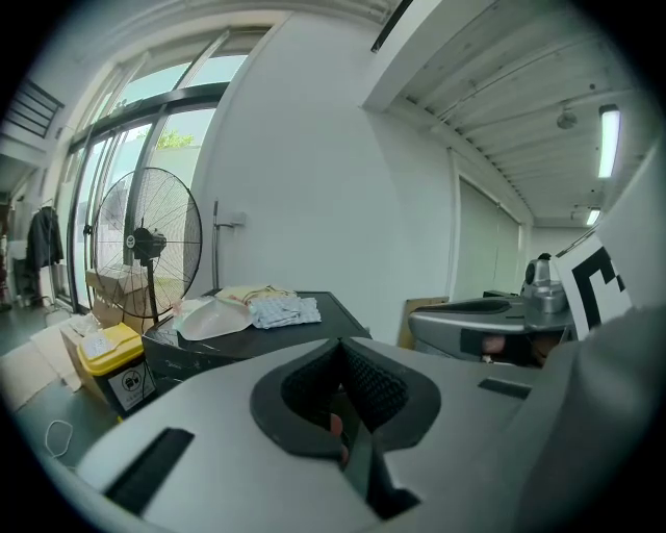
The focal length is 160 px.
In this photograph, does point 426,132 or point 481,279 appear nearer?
point 426,132

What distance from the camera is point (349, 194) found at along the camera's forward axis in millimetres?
1059

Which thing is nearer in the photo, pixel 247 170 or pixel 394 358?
pixel 394 358

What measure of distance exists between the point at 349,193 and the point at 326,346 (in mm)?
1119

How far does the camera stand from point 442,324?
9.5 centimetres

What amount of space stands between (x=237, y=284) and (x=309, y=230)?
0.579 metres

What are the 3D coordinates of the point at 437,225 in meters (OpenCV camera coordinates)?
(1.010, -0.385, 1.380)

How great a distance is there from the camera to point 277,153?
2.872 feet

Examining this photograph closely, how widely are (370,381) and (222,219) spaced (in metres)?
1.093

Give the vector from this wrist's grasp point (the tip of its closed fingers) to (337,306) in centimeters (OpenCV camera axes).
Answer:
(0.1, 11.7, 50.8)

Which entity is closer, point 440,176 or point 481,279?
point 440,176

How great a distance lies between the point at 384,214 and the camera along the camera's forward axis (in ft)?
3.826

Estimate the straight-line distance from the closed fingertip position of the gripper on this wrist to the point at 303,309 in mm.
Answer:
409

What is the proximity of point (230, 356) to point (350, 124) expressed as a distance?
1.516 metres

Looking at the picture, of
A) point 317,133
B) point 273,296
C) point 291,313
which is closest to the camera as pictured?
point 291,313

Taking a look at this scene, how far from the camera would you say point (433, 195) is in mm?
1328

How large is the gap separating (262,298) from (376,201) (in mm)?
1024

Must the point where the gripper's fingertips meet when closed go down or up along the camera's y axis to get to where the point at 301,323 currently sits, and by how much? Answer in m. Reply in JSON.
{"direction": "down", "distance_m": 0.118}

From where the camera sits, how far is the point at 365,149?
1.058 meters

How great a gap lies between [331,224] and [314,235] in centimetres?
13.9

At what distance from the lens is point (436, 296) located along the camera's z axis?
147.6 centimetres

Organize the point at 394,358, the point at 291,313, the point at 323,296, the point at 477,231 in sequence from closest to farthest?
1. the point at 394,358
2. the point at 291,313
3. the point at 323,296
4. the point at 477,231

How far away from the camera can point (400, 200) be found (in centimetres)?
120.1

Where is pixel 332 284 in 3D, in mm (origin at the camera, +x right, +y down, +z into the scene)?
(-22, 145, 1101)

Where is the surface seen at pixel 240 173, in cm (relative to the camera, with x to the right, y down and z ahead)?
(-59.7, -57.4, 82.5)

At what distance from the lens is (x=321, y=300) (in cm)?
67.3

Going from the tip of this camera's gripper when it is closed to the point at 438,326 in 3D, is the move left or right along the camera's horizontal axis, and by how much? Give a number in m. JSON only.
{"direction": "right", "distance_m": 0.066}
